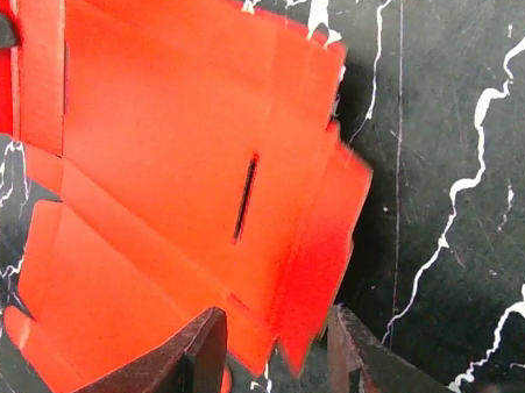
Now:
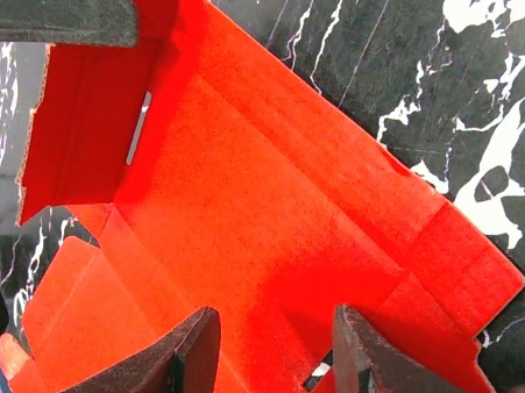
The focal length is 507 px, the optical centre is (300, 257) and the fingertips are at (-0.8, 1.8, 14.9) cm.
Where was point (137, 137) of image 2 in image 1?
[62, 89]
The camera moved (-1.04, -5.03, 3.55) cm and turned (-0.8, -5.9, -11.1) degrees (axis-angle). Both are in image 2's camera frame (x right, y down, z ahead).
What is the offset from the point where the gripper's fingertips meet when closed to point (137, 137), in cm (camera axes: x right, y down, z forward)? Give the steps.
In image 1: (62, 89)
Lens distortion: small
With the camera's turn undone = (62, 89) rotated by (0.8, 5.9, 11.1) degrees = (157, 51)
Disparity in y = 51 - 137 = -86 px
Pixels from centre = 51 - 257 = -206 px
Depth = (focal length * move down - pixels from centre * move ahead) / disparity = (507 * (-5.03) - (-206) * 3.55) / (-86) = (-2550.21 - (-731.3)) / (-86) = -1818.91 / (-86) = 21.2 cm
Right of the camera = (x - centre x) * depth / focal length = (137 - 300) * 21.2 / 507 = -6.8 cm
Down from the camera = (y - centre y) * depth / focal length = (137 - 257) * 21.2 / 507 = -5.0 cm
Offset = (right, down, depth) - fingertips = (-6.8, -5.0, 21.2) - (-0.8, 1.8, 14.9) = (-6.0, -6.8, 6.3) cm
Between the fingers? no
